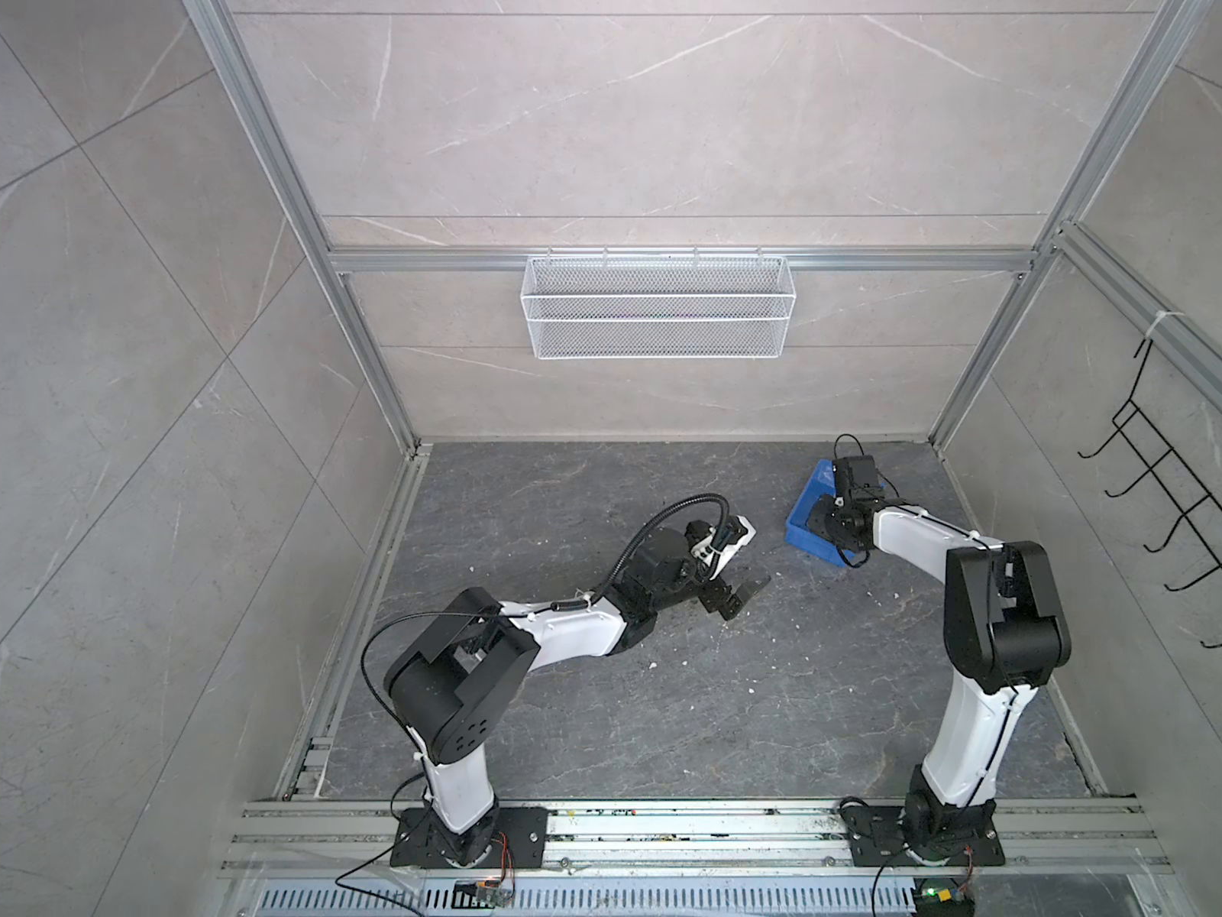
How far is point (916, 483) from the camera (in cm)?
116.9
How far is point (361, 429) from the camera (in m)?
1.013
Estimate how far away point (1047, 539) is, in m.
0.978
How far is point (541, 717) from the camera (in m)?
0.857
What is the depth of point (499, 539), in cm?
106.8
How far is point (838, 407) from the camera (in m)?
1.201
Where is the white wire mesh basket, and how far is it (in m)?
(589, 315), 0.900 m
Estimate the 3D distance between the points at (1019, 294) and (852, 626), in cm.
65.5
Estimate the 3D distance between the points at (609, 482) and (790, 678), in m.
0.517
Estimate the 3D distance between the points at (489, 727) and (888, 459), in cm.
100.9
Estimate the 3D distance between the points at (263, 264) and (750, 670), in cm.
97.0
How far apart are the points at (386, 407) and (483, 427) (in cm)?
20.0
